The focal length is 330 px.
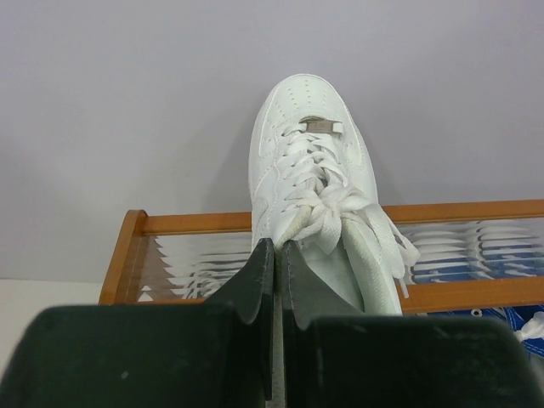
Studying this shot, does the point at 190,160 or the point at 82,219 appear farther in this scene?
the point at 82,219

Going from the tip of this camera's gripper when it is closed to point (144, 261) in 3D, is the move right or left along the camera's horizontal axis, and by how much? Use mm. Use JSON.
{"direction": "left", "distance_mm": 113}

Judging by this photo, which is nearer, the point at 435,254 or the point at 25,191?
the point at 435,254

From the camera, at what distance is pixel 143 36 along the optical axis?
28.7cm

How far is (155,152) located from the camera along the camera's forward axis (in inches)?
14.60

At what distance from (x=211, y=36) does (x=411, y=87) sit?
0.190 m

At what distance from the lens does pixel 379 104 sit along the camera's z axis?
324mm

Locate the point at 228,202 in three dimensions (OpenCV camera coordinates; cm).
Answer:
(-6.1, -0.2, 42.3)

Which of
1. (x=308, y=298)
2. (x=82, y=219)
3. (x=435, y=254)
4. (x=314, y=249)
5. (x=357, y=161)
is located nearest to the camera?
(x=308, y=298)

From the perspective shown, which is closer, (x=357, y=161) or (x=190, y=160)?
(x=357, y=161)

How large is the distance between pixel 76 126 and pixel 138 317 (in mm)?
385

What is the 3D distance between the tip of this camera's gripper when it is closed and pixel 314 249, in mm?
17

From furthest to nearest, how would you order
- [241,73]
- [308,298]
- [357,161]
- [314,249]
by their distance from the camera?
[241,73] → [357,161] → [314,249] → [308,298]

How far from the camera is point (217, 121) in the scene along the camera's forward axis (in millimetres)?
341

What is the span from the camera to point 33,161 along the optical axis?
38.5 centimetres

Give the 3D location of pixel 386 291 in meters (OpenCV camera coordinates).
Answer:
(0.048, 0.037, 0.143)

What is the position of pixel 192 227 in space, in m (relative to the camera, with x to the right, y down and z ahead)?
(-0.074, 0.020, 0.294)

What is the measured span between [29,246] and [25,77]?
0.297m

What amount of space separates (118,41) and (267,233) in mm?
251

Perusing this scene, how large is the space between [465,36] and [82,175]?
42.7cm

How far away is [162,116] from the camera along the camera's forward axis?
0.338 meters

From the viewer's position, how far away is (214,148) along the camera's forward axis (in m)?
0.364

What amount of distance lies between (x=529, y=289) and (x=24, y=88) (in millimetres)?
484

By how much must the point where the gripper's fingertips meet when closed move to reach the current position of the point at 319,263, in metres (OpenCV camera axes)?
(0.018, 0.007, 0.002)

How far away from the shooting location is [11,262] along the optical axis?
1.755ft

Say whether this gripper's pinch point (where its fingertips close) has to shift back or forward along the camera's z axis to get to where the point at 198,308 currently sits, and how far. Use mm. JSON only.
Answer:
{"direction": "back", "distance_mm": 116}

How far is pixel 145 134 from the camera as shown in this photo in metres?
0.355
